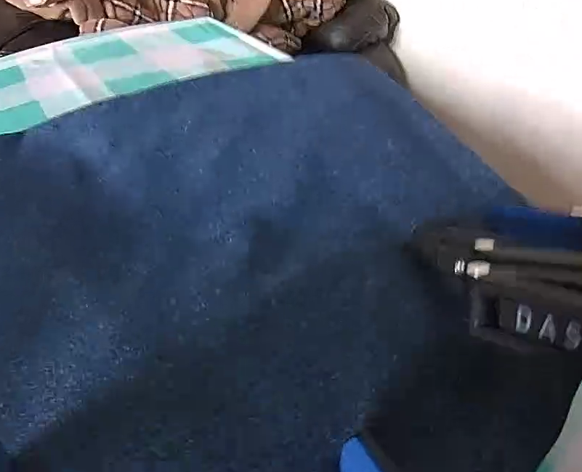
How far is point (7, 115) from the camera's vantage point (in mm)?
287

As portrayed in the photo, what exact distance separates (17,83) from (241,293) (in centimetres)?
33.1

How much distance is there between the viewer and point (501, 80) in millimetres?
828

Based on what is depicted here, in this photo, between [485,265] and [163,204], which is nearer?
[485,265]

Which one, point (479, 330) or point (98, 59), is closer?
point (479, 330)

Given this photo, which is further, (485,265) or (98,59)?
(98,59)

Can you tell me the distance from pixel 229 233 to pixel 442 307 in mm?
86

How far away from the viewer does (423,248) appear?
17.6cm

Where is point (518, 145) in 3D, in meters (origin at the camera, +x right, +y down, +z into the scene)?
(0.486, -0.206, 0.850)

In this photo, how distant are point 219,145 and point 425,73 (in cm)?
90.9

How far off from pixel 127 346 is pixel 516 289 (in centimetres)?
11.5

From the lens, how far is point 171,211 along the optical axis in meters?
0.178

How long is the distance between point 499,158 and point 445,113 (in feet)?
0.526

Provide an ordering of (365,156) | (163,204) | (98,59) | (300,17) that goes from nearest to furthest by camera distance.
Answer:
(163,204) < (365,156) < (98,59) < (300,17)

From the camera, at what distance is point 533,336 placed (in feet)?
0.360

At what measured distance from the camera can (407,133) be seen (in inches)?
9.20

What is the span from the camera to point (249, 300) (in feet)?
0.485

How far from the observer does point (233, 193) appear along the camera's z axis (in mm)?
192

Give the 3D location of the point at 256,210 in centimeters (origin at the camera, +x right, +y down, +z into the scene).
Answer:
(-1.4, -1.0, 18.7)

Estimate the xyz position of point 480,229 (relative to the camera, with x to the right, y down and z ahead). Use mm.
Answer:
(90, -7, 199)

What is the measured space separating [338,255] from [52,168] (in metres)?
0.133

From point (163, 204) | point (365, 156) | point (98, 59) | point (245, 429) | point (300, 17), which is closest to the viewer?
point (245, 429)

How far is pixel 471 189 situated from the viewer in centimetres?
21.6
